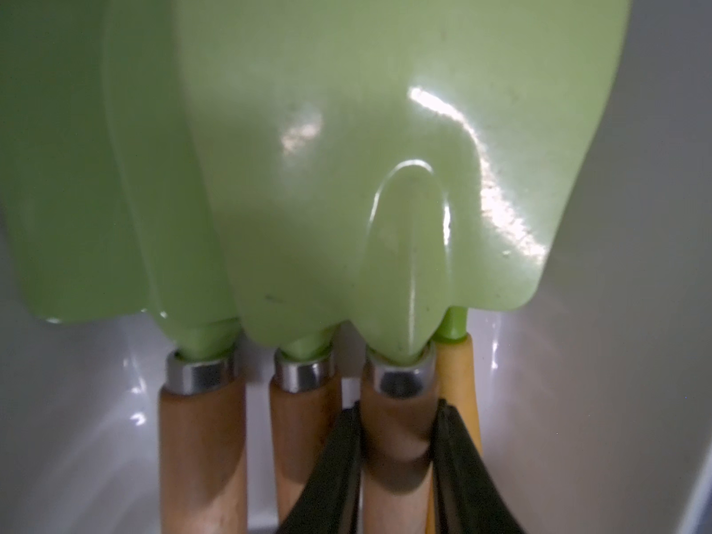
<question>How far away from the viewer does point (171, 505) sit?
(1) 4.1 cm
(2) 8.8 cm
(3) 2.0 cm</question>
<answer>2</answer>
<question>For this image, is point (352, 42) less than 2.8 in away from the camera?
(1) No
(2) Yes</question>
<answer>2</answer>
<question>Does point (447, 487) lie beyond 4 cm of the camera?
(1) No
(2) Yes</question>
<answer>2</answer>
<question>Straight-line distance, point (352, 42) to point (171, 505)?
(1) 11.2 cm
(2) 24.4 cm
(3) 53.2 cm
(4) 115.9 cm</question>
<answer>1</answer>
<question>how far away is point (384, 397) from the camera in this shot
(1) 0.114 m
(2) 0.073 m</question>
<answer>2</answer>
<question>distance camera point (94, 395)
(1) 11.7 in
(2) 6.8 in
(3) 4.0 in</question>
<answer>3</answer>
